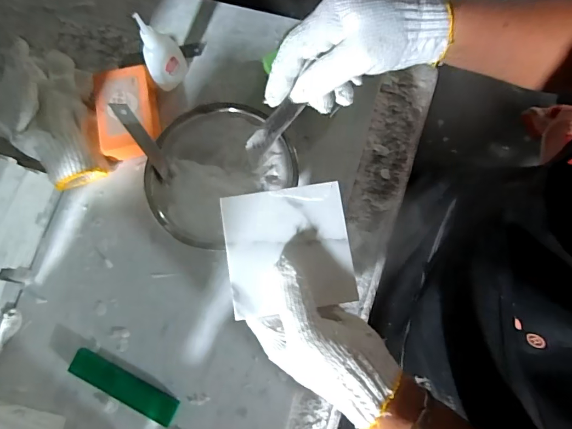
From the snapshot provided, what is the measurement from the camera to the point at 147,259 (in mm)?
410

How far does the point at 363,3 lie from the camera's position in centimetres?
29.3

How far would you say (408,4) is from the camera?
298 mm

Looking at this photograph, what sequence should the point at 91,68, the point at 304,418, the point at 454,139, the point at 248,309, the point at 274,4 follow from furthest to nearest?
the point at 274,4 → the point at 454,139 → the point at 91,68 → the point at 304,418 → the point at 248,309

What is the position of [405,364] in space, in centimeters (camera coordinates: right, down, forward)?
(14.3, 18.0, 46.7)

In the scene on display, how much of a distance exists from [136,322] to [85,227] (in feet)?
0.379

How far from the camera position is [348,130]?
433 millimetres

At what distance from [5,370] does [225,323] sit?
8.74 inches

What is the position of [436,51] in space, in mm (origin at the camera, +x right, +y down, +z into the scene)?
(123, -134, 318)

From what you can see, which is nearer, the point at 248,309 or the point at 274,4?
the point at 248,309

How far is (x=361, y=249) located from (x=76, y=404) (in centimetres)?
32.1

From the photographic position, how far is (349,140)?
1.420 feet

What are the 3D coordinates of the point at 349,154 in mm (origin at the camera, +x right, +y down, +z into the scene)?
(71, -67, 431)

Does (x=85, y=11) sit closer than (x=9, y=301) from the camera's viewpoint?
No

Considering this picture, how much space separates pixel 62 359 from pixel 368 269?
32.2cm

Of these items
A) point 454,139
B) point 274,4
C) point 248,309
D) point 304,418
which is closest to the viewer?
point 248,309

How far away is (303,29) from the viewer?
0.302 meters

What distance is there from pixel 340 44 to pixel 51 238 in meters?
0.353

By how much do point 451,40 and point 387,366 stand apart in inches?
10.32

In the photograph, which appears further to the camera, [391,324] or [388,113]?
[391,324]

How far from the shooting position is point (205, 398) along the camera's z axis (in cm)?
38.0

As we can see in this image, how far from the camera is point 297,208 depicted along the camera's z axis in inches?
12.75

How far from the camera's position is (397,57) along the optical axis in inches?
12.14
